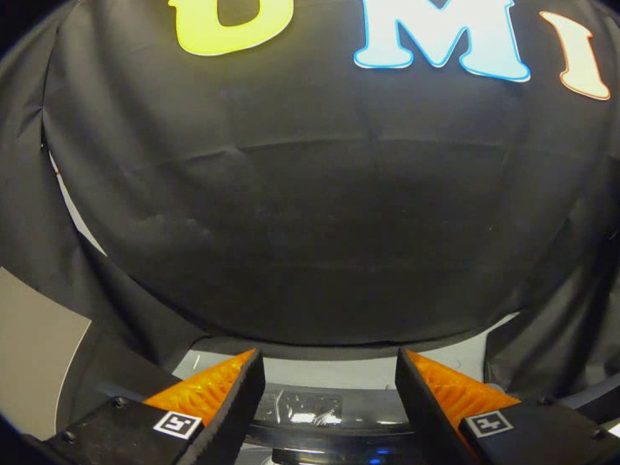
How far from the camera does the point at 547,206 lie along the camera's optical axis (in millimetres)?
508

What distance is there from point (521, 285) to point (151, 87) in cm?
126.8

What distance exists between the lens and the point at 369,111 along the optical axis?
48.3 centimetres

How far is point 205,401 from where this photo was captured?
86mm

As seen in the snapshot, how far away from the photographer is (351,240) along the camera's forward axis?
67.1 cm

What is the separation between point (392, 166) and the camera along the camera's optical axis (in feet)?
1.777

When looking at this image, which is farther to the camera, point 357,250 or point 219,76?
point 357,250

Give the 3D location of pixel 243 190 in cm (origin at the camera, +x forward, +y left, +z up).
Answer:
(63.1, 15.7, 11.4)

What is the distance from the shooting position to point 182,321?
98.4 centimetres

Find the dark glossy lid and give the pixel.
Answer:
(328, 415)

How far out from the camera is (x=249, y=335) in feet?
3.257

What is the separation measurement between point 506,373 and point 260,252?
43.51 inches

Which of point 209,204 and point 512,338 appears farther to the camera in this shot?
point 512,338

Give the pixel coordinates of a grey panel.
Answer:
(21, 349)

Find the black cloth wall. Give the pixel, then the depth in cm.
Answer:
(328, 214), 63.7 cm

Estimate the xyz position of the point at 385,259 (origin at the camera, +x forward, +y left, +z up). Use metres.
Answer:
(0.688, -0.195, -0.079)

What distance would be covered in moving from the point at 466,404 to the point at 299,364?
3.255 feet

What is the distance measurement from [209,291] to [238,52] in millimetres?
793

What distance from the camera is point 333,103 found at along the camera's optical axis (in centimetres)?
48.8
